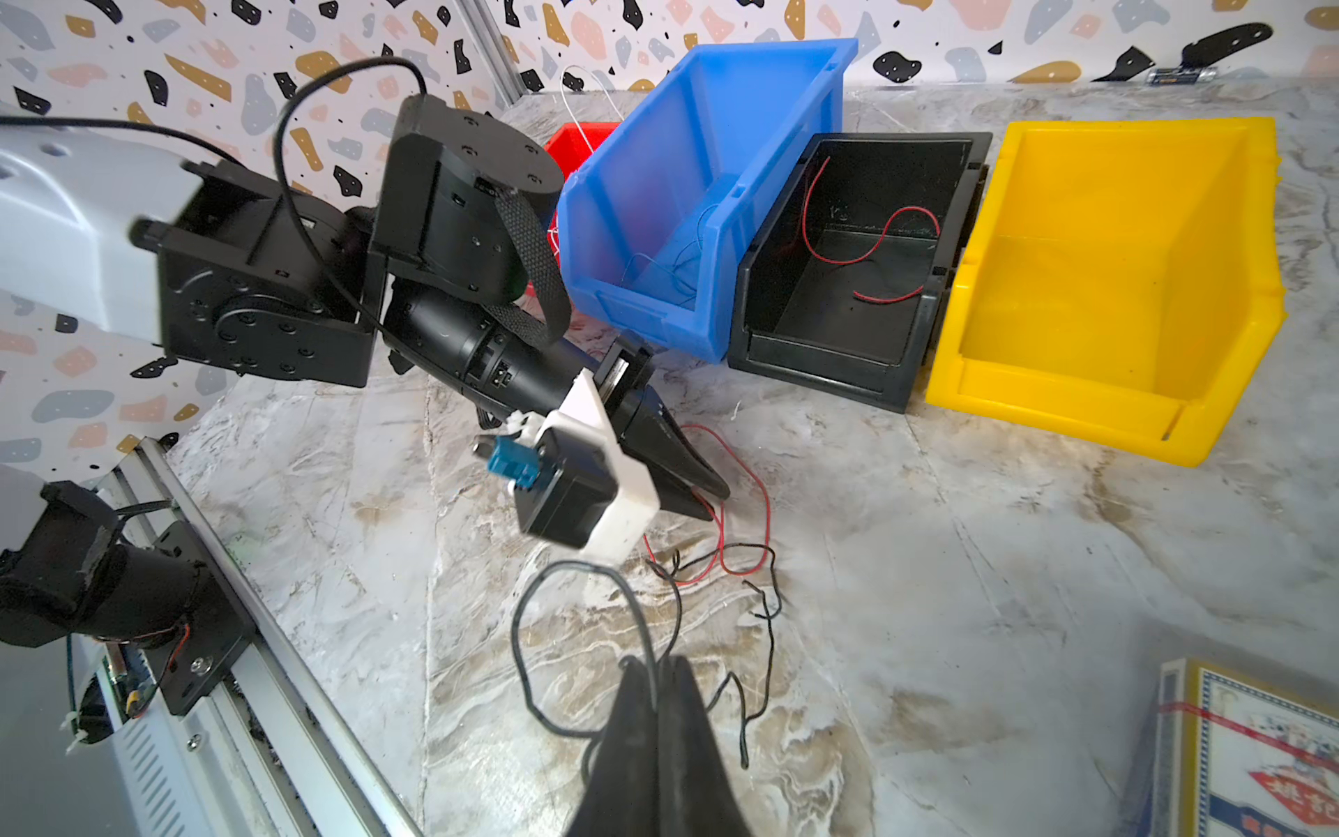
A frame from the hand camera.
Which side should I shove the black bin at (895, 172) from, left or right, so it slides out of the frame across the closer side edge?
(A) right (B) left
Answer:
B
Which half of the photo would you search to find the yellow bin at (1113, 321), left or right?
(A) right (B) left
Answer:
A
